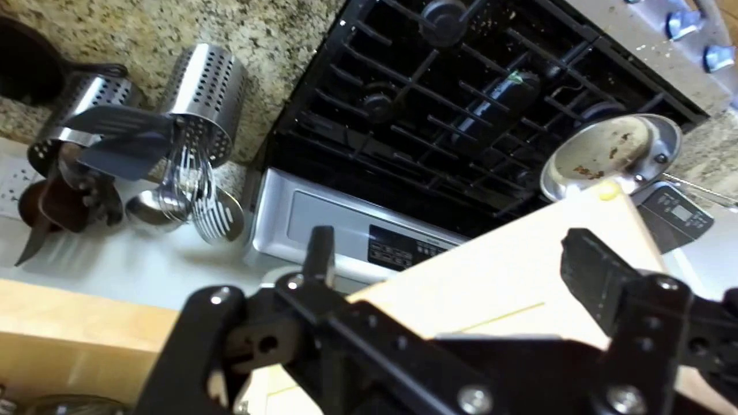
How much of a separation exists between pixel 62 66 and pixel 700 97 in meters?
1.159

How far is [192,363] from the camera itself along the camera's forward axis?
8.5cm

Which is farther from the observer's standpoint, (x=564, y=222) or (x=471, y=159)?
(x=471, y=159)

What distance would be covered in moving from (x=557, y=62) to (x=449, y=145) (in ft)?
0.831

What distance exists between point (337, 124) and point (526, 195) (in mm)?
518

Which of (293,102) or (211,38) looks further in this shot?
(293,102)

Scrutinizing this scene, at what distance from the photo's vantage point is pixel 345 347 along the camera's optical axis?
87 millimetres

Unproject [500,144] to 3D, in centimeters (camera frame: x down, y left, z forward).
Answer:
(-13.6, -27.3, 89.9)

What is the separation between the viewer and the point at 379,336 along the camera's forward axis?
0.287 feet

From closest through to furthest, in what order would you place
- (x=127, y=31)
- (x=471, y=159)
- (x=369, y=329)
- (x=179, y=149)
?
1. (x=369, y=329)
2. (x=179, y=149)
3. (x=127, y=31)
4. (x=471, y=159)

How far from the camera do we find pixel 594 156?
919 mm

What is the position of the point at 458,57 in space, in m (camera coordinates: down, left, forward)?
(-0.259, -0.148, 0.725)

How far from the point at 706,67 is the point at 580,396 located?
93.5 centimetres

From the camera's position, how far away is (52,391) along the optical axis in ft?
1.503

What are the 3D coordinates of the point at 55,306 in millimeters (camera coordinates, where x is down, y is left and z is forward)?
(82, 262, 350)

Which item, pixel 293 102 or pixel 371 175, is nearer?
pixel 293 102

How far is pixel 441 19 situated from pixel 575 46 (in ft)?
0.784

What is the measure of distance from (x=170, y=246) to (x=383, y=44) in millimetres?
511

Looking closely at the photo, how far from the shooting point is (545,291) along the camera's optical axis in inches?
8.95

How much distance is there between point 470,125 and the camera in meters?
0.849

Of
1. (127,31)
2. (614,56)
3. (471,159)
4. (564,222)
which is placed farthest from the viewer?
(471,159)

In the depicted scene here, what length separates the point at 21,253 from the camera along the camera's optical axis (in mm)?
631

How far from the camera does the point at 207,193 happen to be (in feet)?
2.155
